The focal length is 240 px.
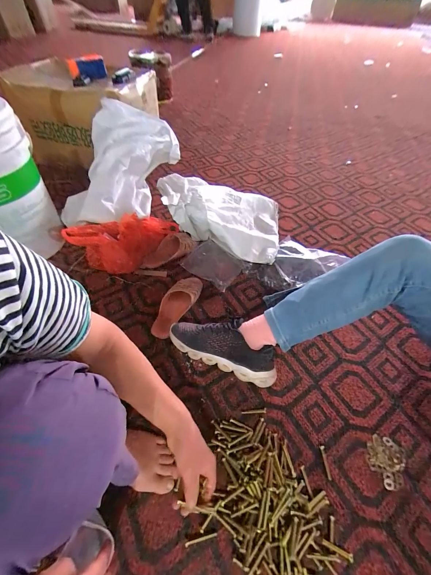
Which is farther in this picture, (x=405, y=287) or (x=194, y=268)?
(x=194, y=268)

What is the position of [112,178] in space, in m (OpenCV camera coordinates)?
(-0.331, -0.351, 0.767)

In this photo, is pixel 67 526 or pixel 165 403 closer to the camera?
pixel 67 526

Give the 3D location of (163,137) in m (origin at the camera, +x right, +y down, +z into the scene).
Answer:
(-0.195, -0.563, 0.900)

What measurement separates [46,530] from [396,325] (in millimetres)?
799

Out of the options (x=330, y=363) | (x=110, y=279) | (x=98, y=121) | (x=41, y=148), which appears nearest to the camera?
(x=330, y=363)

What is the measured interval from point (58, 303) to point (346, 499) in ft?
1.903

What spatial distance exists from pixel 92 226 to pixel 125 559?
73.4 cm

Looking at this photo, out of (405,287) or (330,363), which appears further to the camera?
(330,363)

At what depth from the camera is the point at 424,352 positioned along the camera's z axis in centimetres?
62.4

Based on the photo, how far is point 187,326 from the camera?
1.820 ft

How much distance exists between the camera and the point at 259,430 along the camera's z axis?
1.601 ft

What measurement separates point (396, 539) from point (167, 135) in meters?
1.218

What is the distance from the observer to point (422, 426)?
1.709ft

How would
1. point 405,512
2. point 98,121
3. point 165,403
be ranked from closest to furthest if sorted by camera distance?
point 165,403, point 405,512, point 98,121

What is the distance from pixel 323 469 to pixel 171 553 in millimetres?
302

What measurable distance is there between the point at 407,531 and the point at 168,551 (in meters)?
0.410

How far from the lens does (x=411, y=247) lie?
47.5cm

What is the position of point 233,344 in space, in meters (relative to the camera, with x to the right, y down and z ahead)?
(0.038, 0.124, 0.518)

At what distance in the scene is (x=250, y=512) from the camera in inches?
16.16

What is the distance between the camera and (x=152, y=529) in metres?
0.406

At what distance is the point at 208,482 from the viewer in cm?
37.7

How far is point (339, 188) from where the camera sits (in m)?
1.105
